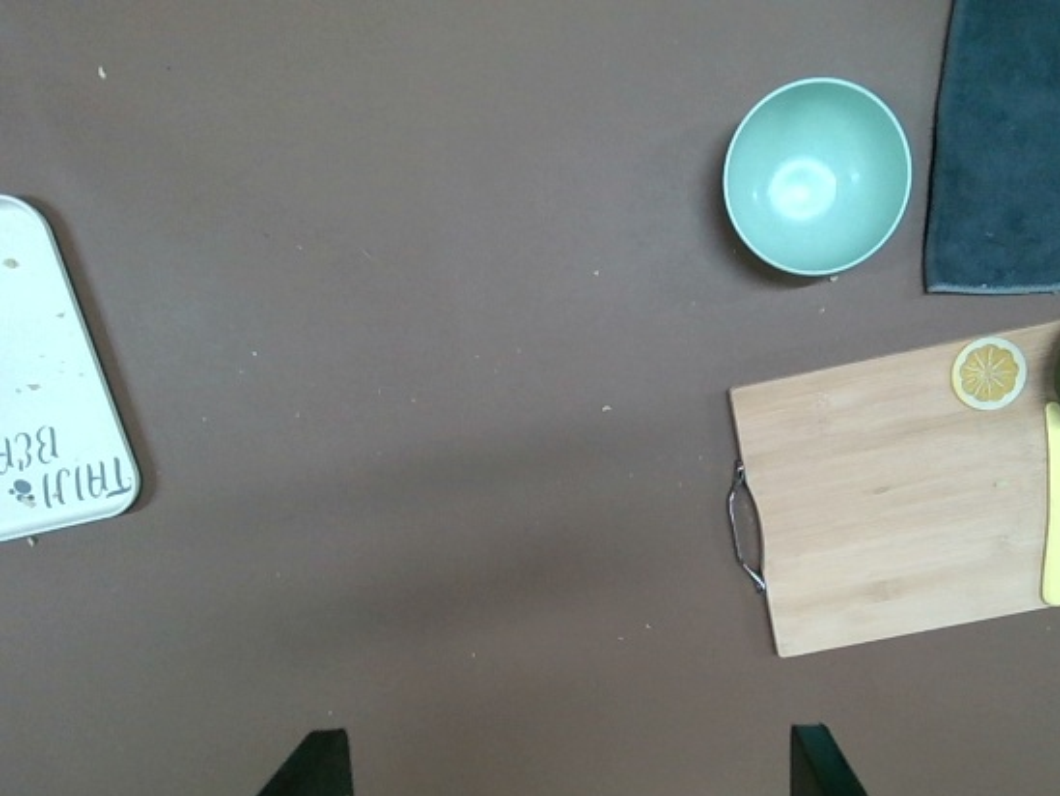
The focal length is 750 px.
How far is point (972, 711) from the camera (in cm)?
65.5
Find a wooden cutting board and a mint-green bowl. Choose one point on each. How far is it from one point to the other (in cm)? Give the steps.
Wooden cutting board: at (898, 497), depth ≈ 61.2 cm
Mint-green bowl: at (817, 163), depth ≈ 56.4 cm
Offset across the image ≈ 26.7 cm
Depth offset = 61.2 - 56.4 = 4.8 cm
Total distance = sqrt(offset across the image^2 + depth offset^2) = sqrt(26.7^2 + 4.8^2) = 27.1 cm
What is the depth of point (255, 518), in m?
0.634
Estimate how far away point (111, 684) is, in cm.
66.5
